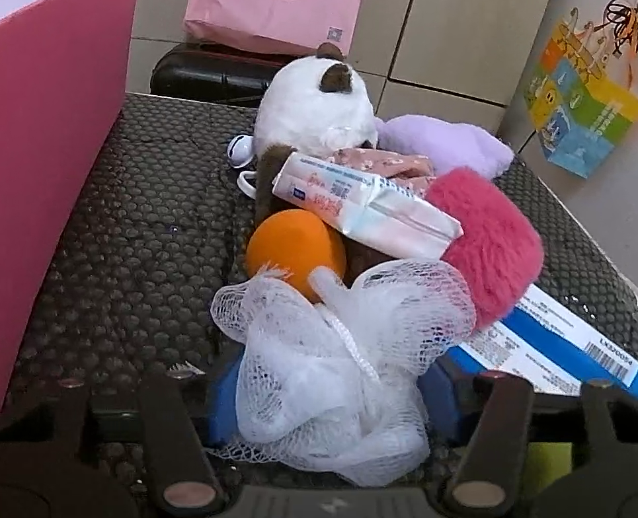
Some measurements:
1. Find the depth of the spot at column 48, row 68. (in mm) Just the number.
138
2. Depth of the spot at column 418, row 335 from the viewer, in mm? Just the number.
141
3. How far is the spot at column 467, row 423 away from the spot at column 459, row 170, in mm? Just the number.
127
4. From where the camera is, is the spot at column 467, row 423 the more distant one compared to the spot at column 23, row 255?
no
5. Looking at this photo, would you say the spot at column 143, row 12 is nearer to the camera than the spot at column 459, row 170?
no
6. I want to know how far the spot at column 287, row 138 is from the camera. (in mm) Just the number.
252
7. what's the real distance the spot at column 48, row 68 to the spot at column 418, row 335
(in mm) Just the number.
147
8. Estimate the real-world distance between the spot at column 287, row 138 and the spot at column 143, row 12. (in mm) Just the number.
864
